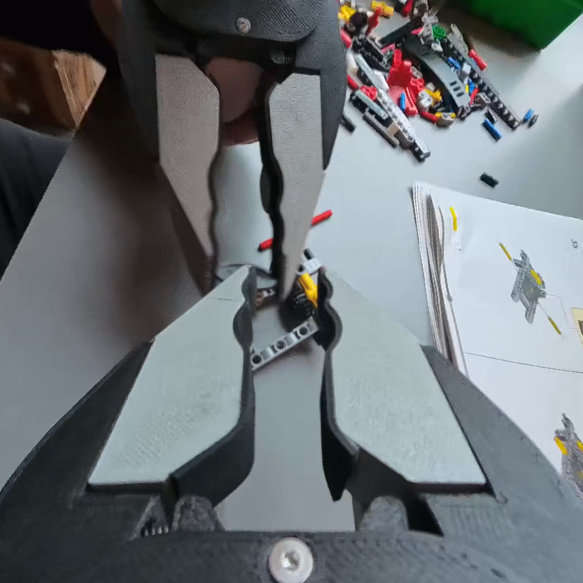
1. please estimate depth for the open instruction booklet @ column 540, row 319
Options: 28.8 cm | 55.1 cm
28.8 cm
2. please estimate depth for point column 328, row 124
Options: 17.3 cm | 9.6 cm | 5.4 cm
17.3 cm
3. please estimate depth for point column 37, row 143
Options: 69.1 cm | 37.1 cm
37.1 cm
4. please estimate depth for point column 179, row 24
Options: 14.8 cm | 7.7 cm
14.8 cm
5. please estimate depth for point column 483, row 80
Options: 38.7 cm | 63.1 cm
38.7 cm
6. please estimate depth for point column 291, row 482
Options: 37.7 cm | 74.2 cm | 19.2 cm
19.2 cm
